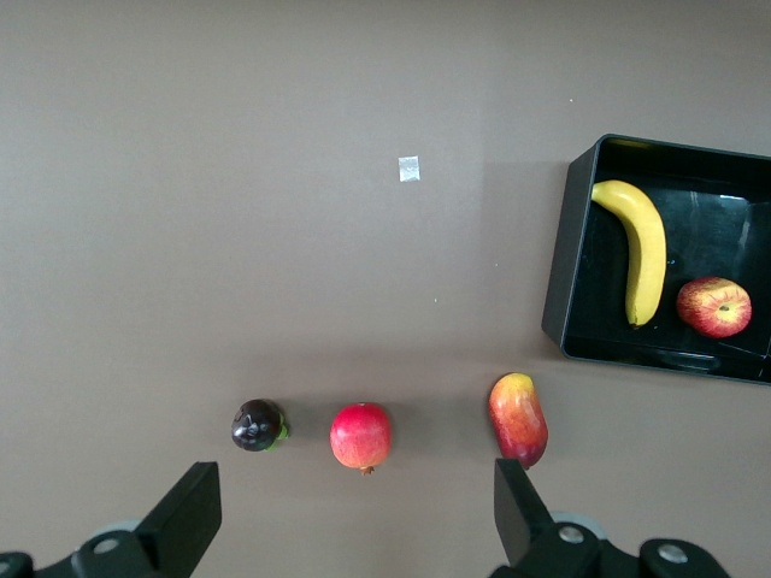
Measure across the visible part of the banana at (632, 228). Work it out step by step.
Physical span ~ 16.3 cm
Endpoints: (618, 180), (656, 308)
Span in the image = sqrt((656 - 618)**2 + (308 - 180)**2) = 134 px
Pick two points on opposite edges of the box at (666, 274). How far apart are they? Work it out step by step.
Physical span ~ 26.9 cm
Endpoints: (654, 368), (683, 144)
Span in the image = sqrt((683 - 654)**2 + (368 - 144)**2) = 226 px
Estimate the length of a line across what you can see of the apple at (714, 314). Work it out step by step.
Physical span ~ 7.3 cm
Endpoints: (714, 276), (714, 337)
Span in the image = 337 - 276 = 61 px
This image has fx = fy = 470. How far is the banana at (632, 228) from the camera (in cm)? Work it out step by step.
Depth = focal length * physical span / span in the image = 470 * 16.3 / 134 = 57.2 cm
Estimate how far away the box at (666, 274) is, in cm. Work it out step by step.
Depth = focal length * physical span / span in the image = 470 * 26.9 / 226 = 55.9 cm
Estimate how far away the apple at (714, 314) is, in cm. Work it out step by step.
Depth = focal length * physical span / span in the image = 470 * 7.3 / 61 = 56.2 cm
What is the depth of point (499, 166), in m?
0.581
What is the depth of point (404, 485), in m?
0.628
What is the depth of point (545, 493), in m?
0.628
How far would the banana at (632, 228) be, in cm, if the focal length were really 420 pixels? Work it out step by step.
Depth = focal length * physical span / span in the image = 420 * 16.3 / 134 = 51.1 cm
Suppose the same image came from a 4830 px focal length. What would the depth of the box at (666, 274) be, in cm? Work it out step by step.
Depth = focal length * physical span / span in the image = 4830 * 26.9 / 226 = 574.9 cm
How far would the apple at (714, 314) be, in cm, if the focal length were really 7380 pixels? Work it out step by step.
Depth = focal length * physical span / span in the image = 7380 * 7.3 / 61 = 883.2 cm
